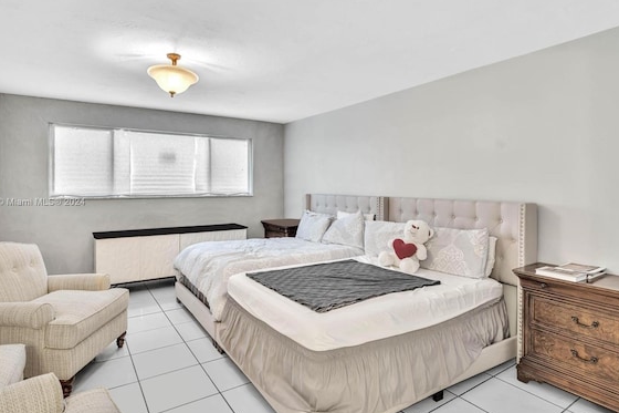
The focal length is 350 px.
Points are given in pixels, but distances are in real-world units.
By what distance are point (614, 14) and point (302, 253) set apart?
2954mm

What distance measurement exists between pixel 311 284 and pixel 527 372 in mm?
1631

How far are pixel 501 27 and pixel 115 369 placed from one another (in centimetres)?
368

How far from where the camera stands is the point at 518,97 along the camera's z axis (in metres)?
2.92

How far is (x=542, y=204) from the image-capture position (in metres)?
2.81

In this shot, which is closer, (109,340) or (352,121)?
(109,340)

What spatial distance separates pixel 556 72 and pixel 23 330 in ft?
13.5

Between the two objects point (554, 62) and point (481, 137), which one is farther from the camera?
point (481, 137)

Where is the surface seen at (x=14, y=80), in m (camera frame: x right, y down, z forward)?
(-3.03, -1.29, 3.47)

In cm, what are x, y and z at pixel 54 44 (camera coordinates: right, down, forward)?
(-194, -123, 258)

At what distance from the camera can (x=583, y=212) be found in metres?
2.59

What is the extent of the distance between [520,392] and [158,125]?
4.99 metres

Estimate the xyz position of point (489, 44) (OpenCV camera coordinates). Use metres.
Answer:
(1.34, -1.21, 2.66)

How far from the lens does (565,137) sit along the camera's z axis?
2664 millimetres

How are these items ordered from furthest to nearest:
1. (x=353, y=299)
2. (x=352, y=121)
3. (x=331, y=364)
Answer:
(x=352, y=121)
(x=353, y=299)
(x=331, y=364)

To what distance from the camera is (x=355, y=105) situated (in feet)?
14.9

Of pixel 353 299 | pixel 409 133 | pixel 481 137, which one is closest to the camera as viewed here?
pixel 353 299

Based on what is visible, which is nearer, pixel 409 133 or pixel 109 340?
pixel 109 340

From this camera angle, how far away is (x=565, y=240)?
8.84ft

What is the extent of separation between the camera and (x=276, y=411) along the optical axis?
2033 millimetres

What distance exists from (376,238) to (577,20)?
2263mm

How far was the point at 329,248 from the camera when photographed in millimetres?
3917

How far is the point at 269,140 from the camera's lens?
597 centimetres
